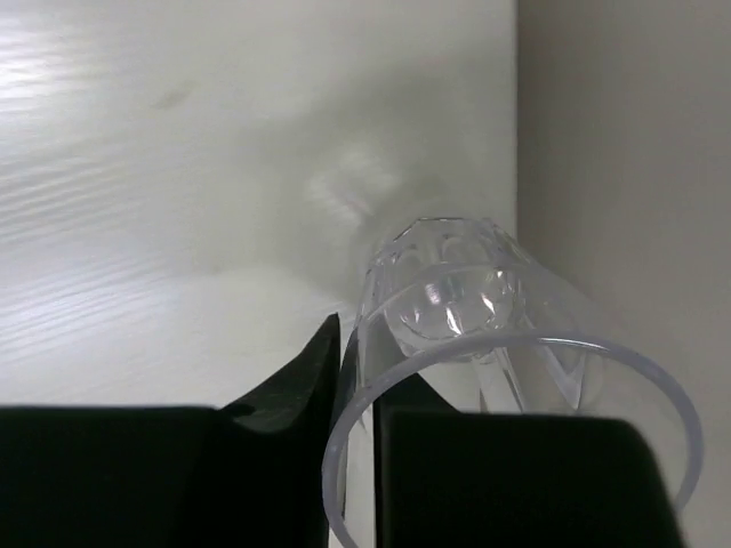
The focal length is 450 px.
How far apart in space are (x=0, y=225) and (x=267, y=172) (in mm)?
84

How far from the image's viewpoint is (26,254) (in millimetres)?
144

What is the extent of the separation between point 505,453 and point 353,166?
0.14 metres

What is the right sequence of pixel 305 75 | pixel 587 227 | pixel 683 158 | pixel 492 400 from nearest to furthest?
1. pixel 683 158
2. pixel 305 75
3. pixel 587 227
4. pixel 492 400

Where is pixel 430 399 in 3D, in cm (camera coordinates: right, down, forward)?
(1.0, 2.4, 8.2)

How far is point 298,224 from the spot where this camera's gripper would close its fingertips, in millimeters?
46

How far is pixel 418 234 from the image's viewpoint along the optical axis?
18.0 centimetres

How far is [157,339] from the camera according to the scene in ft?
0.56

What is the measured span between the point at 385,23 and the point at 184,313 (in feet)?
0.41

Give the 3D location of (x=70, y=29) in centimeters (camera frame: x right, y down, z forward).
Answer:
(-8.3, -6.6, 12.1)

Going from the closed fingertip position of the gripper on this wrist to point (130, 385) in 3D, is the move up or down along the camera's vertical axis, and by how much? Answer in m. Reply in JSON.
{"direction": "down", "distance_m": 0.026}

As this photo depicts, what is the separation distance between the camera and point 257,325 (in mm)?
181

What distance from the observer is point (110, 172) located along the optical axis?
140mm

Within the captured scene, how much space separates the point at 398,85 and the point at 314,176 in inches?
1.68

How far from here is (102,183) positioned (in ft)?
0.46

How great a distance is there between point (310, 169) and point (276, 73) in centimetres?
3.3

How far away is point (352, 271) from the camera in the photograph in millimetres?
181

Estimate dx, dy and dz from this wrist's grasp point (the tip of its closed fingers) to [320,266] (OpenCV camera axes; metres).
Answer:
(-0.016, -0.021, 0.028)

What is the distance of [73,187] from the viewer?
0.456 feet

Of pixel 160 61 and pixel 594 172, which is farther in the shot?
pixel 594 172

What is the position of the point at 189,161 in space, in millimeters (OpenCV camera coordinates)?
(-61, -36, 146)

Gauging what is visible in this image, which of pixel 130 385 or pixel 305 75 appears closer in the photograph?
pixel 305 75

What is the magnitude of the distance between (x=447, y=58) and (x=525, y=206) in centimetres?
6.8

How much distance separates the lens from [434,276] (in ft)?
0.59

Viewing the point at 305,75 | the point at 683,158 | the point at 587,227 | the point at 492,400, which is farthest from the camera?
the point at 492,400

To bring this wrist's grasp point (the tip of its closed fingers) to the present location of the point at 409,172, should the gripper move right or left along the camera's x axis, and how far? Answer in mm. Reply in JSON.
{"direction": "right", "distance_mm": 19}

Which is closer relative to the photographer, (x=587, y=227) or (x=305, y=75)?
(x=305, y=75)
